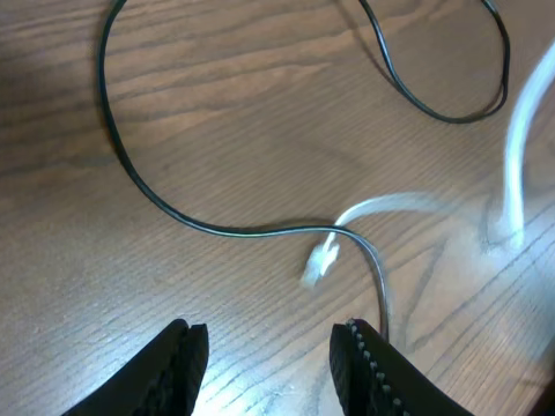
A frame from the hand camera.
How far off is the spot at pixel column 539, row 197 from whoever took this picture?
41.3 centimeters
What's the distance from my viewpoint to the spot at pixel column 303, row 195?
27.9 centimeters
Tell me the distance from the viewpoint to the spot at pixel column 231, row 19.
27.2 centimeters
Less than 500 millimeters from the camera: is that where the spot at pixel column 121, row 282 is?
yes
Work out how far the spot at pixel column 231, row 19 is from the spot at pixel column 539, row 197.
37.1 centimeters
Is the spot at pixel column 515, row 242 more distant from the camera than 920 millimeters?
no
